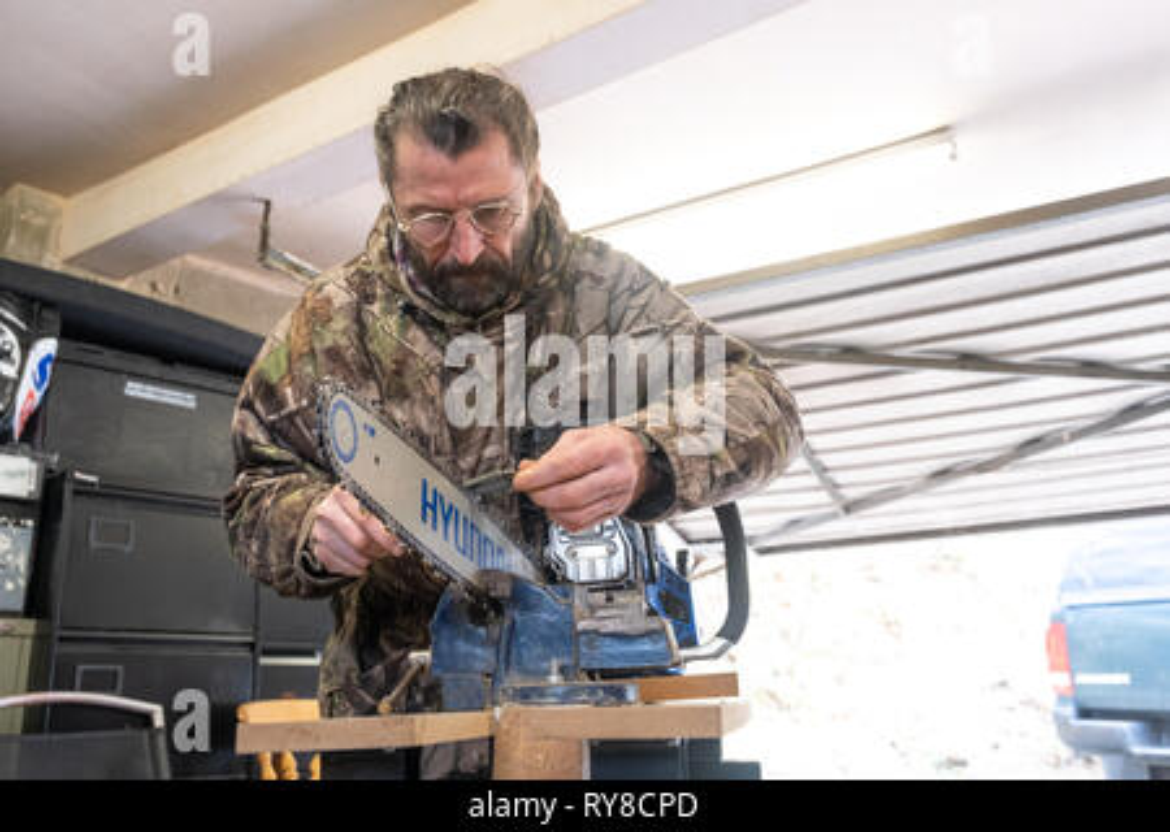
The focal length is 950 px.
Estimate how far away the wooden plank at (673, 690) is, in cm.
85.7
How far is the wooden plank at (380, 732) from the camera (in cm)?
67.7
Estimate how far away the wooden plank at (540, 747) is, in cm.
70.6
